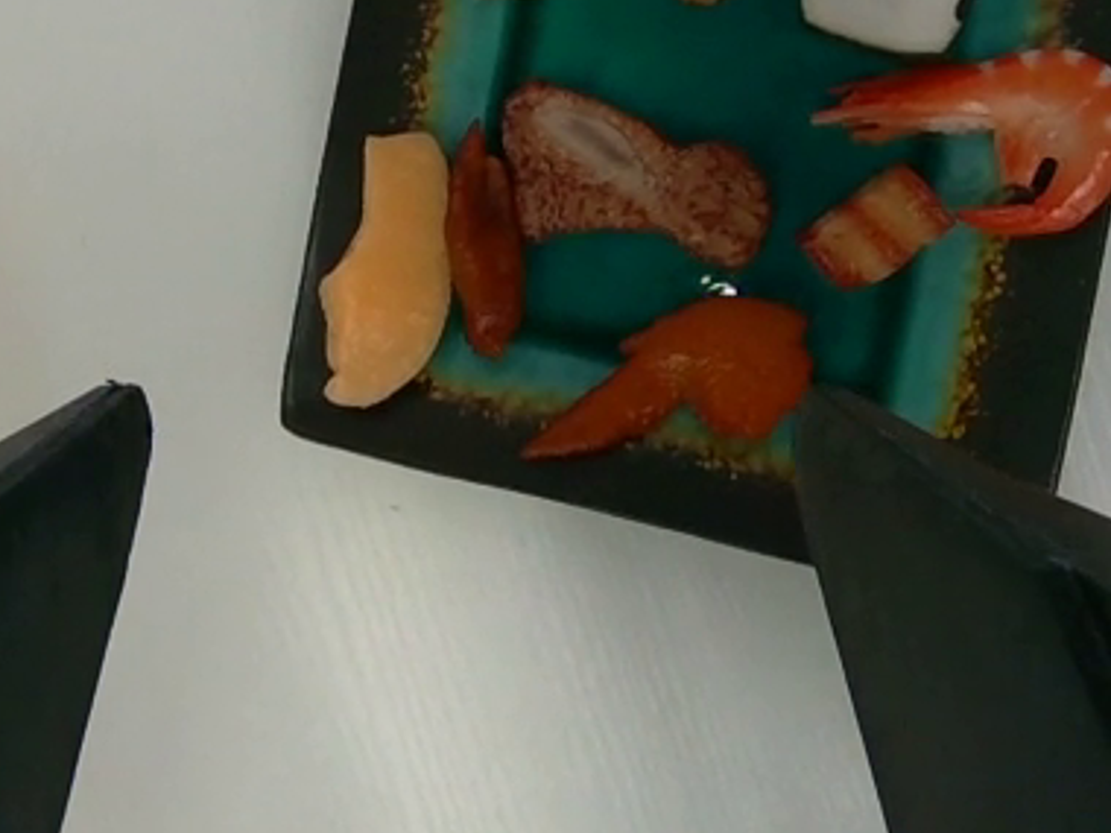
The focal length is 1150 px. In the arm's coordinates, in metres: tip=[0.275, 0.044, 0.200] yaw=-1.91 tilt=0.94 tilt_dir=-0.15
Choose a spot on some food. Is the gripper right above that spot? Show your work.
Food: pixel (594, 170)
Going straight down, the gripper lands at: (633, 361)
Gap right in the image ≈ -0.010 m
Gap up in the image ≈ 0.054 m
Image right, in the arm's axes = (cos(yaw), sin(yaw)) = (cos(-1.91), sin(-1.91)) = (-0.333, -0.943)
Image up, in the arm's axes = (-sin(yaw), cos(yaw)) = (0.943, -0.333)
Move = gap right × image right + gap up × image up = -0.010 × (-0.333, -0.943) + 0.054 × (0.943, -0.333) = (0.054, -0.009) m
Target = tip + move = (0.275, 0.044) + (0.054, -0.009) = (0.329, 0.035) m
Distance to move = √(0.054² + (-0.009)²) = 0.055 m
Lined up (within 0.02 m)? 0.055 ≥ 0.02, so no
